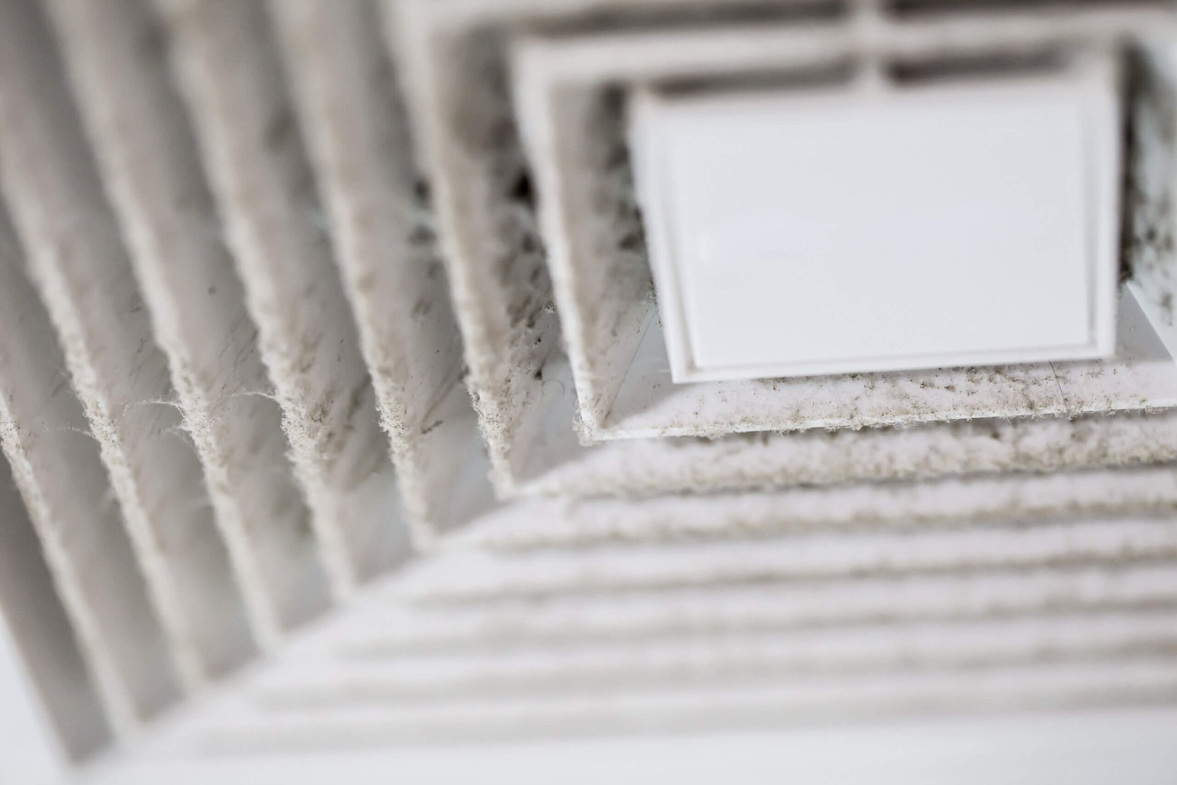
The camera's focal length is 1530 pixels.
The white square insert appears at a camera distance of 240 millimetres.
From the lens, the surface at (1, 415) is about 279 millimetres away.
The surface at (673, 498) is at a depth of 308 millimetres.
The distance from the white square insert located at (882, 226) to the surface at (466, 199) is 65 millimetres.
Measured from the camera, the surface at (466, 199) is 240 millimetres away.
